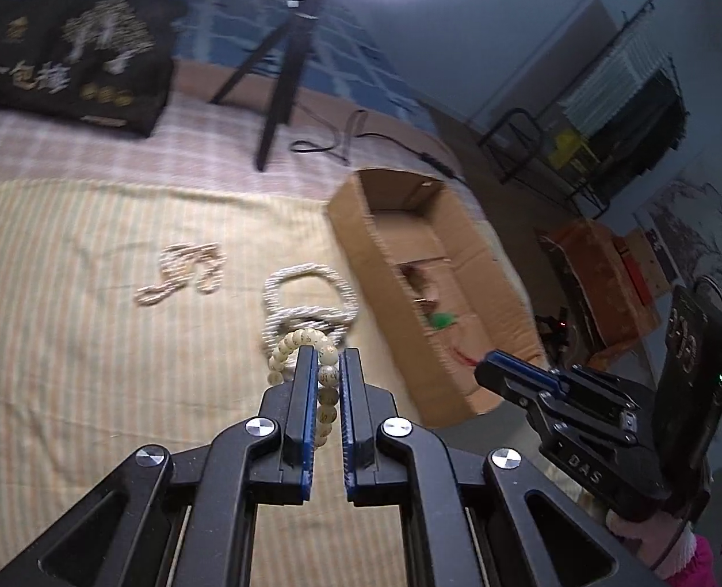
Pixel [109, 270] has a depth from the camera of 0.214 meters.
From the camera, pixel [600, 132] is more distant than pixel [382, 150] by 1.252 meters.
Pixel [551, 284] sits 1.531 meters from the camera.
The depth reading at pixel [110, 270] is 0.215 meters.
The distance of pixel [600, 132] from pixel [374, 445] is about 2.561 meters.
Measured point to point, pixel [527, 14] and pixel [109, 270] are 2.173 meters apart.
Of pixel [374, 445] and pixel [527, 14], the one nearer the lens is pixel [374, 445].
